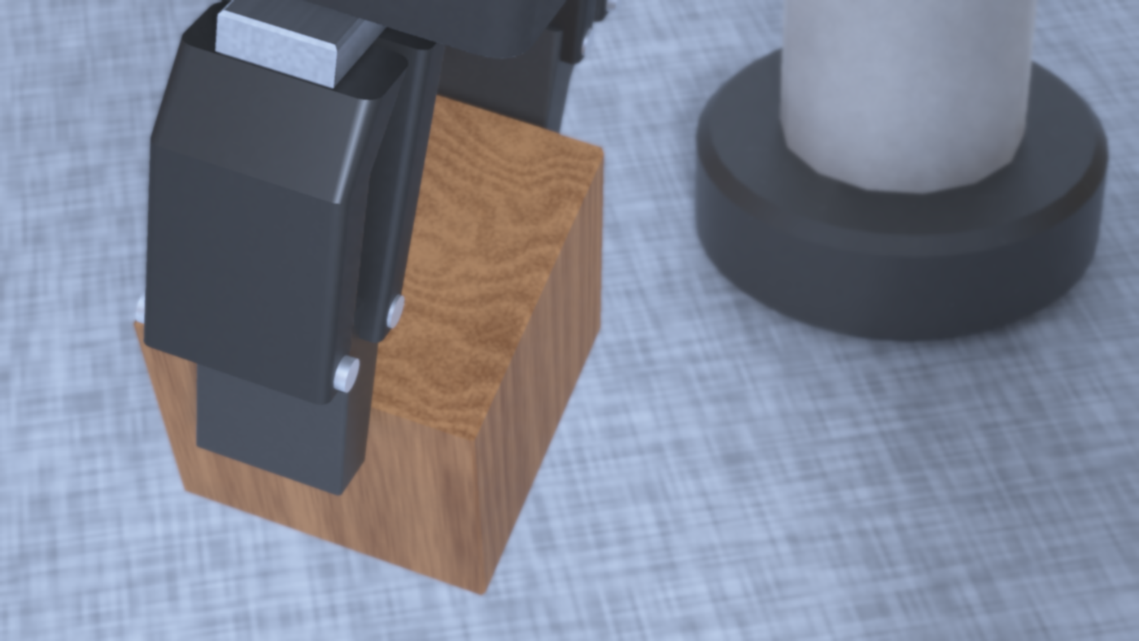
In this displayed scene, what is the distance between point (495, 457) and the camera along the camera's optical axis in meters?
0.354

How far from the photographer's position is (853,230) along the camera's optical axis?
2.106ft

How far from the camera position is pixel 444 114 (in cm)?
36.3

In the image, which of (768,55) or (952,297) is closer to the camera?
(952,297)

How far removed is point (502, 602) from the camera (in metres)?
0.583

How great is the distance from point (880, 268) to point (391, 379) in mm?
320

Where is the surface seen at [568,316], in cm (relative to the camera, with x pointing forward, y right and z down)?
(37.3, 0.0, -0.1)

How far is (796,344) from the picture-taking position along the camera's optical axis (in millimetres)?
661

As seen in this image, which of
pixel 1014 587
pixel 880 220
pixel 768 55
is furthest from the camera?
pixel 768 55

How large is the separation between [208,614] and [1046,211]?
0.243m

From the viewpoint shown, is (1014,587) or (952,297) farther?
(952,297)

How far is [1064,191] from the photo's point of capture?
0.654 metres

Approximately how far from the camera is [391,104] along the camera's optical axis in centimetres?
29.3

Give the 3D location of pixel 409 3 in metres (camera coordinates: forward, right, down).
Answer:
(0.287, -0.019, -0.037)

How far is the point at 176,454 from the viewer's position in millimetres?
378

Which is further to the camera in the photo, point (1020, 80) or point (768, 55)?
point (768, 55)

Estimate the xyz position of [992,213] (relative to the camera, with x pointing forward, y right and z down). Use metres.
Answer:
(0.646, 0.112, -0.028)

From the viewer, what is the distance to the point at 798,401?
64.1 cm

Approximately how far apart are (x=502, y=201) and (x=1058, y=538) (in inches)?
11.11

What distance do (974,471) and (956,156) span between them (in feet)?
0.290

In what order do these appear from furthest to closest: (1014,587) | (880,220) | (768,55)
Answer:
(768,55) > (880,220) > (1014,587)

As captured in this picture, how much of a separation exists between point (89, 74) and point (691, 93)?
19.3 centimetres
